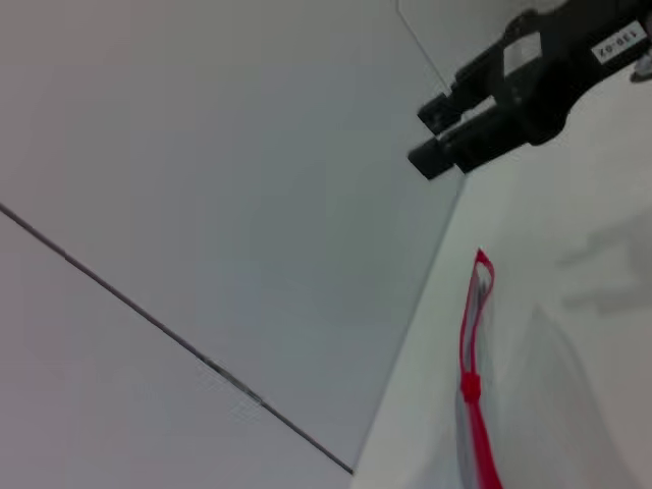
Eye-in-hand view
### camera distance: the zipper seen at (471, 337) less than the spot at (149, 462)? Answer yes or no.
no

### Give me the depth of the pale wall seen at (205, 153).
It's about 44.3 cm away.

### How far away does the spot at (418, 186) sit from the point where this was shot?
62.8 cm.

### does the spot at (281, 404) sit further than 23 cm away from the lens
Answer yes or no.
yes

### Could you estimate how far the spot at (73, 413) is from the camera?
About 36.6 cm.

